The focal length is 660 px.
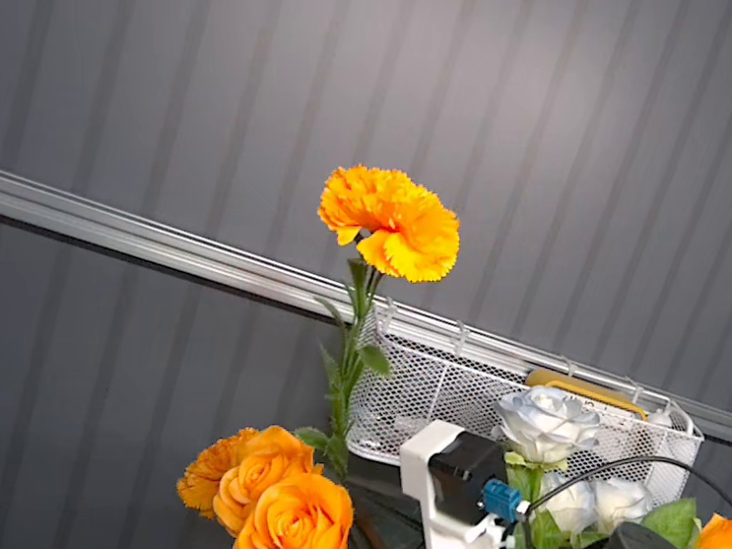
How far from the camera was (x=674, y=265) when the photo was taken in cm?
74.4

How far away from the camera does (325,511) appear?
1.267ft

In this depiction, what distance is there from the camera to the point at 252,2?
2.112 ft

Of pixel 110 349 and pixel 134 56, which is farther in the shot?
pixel 110 349

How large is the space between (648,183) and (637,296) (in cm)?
12.4

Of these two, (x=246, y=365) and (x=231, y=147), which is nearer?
(x=231, y=147)

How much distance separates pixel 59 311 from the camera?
0.681 m

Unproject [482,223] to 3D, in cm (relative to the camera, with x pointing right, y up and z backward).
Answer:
(12.9, 5.0, -70.6)

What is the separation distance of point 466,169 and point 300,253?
0.187m

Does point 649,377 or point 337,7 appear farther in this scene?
point 649,377

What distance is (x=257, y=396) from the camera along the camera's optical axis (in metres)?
0.719

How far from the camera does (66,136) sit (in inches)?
25.54

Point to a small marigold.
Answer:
(209, 469)

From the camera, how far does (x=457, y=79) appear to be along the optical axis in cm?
67.6

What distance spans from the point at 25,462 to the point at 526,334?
517 mm

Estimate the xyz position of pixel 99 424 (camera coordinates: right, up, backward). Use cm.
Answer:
(-25.1, -14.1, -70.6)

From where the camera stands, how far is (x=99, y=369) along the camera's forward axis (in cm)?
69.6

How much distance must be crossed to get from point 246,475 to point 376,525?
9.8 centimetres
